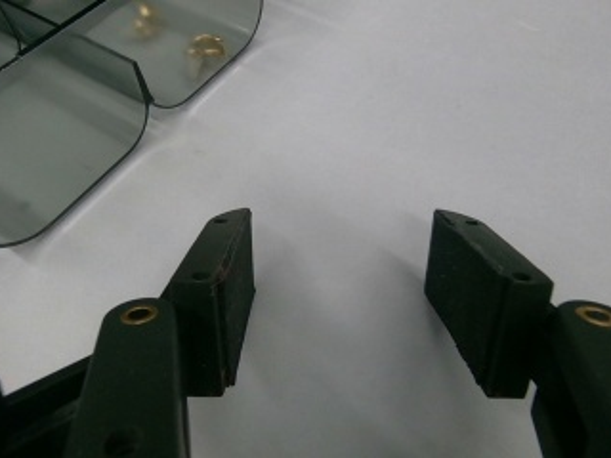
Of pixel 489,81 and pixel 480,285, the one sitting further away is pixel 489,81.
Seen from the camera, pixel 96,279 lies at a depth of 0.111m.
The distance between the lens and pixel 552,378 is 0.063m.
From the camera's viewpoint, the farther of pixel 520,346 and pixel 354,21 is pixel 354,21.
